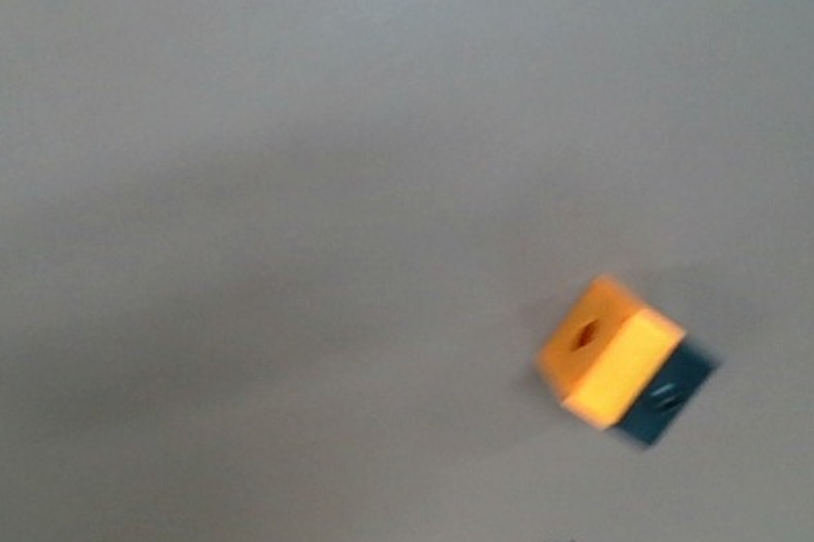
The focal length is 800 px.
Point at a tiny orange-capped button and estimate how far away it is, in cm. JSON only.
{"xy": [613, 345], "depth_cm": 47.3}
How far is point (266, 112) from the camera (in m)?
0.503
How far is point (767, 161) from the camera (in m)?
0.525
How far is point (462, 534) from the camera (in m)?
0.591
